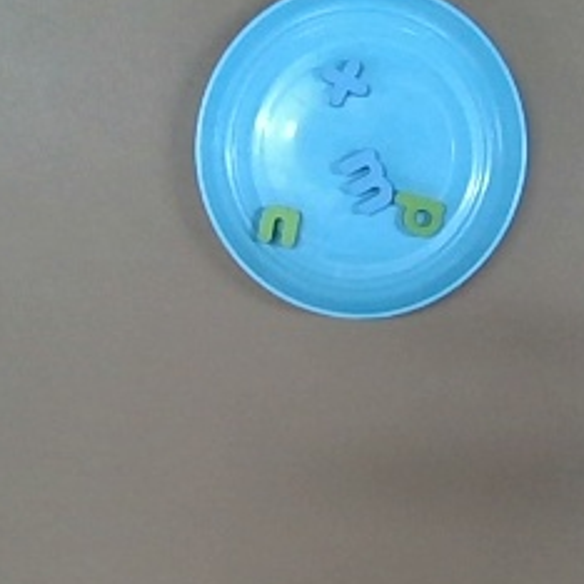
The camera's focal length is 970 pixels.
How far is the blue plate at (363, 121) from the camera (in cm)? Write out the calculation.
Actual size ~ 19.9 cm
Opposite edges: (195, 147), (525, 147)
Size in the image = 525 - 195 = 330 px
Depth = focal length * actual size / size in the image = 970 * 19.9 / 330 = 58.5 cm
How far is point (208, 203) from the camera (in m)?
0.580
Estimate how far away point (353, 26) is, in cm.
57.7
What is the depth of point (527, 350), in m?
0.637
